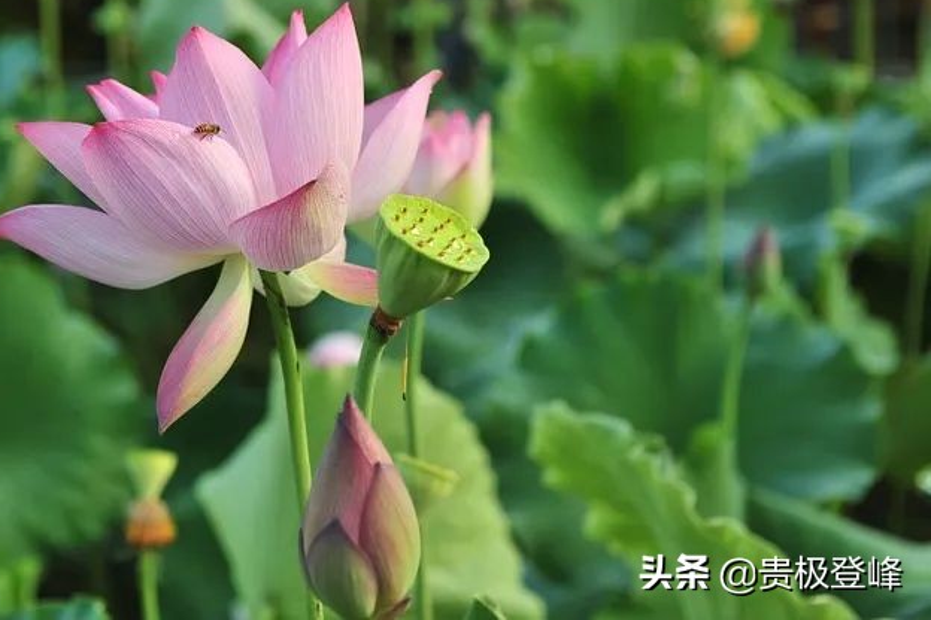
Query: Which of the pink lotus flower at (227,181) and the large green lotus leaf at (684,379) is at the front, depth-wise?
Result: the pink lotus flower
Query: Could you tell me the width of the pink lotus bud at (455,164)? No need to be exact.
Result: 7 cm
Query: Not the pixel distance, the real one: how far is the pink lotus bud at (455,164) from the large green lotus leaf at (684,379)? No need to be exact.
Result: 81 cm
